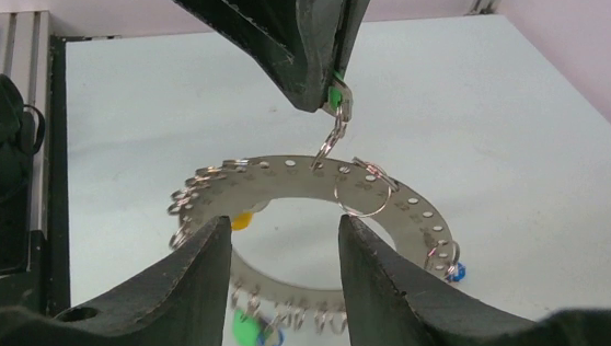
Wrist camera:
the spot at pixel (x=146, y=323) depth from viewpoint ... 7cm
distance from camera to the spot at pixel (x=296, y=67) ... 15cm
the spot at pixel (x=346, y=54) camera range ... 15cm
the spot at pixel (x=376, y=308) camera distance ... 9cm
